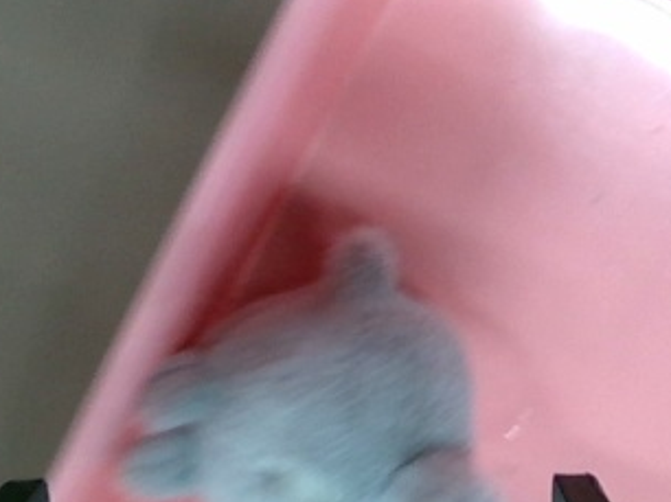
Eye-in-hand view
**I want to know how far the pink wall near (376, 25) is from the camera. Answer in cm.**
That's 26.4cm.

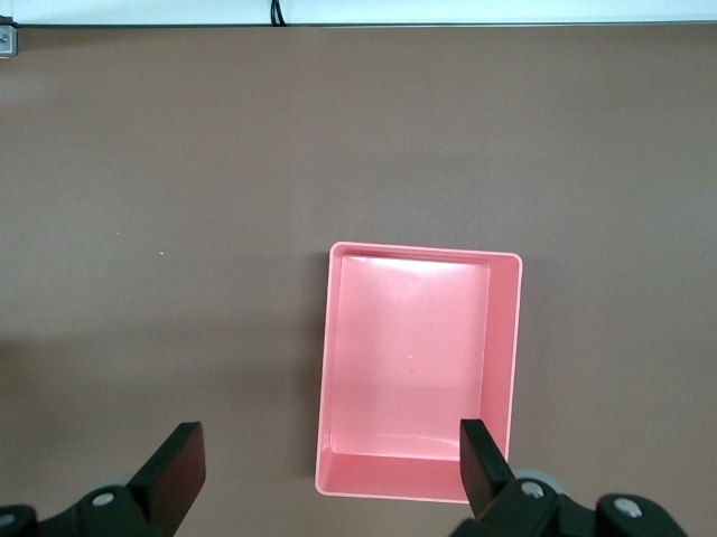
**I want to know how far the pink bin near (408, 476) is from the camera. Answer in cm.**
That's 59.6cm.

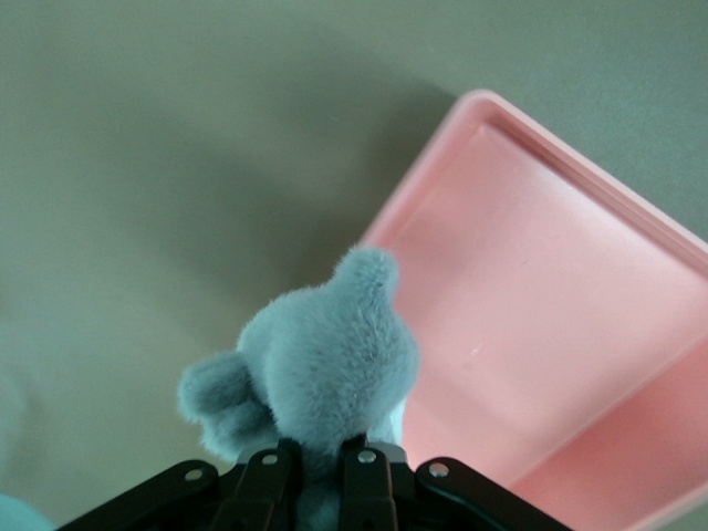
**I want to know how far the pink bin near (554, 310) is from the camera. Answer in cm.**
That's 32.9cm.

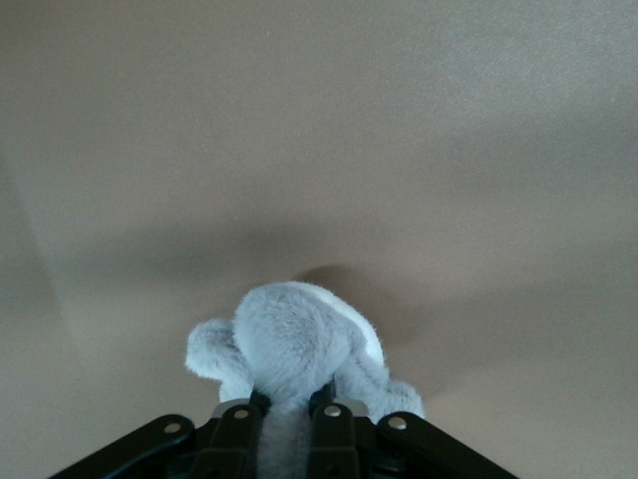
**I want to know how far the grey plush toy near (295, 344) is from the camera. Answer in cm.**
That's 12.7cm.

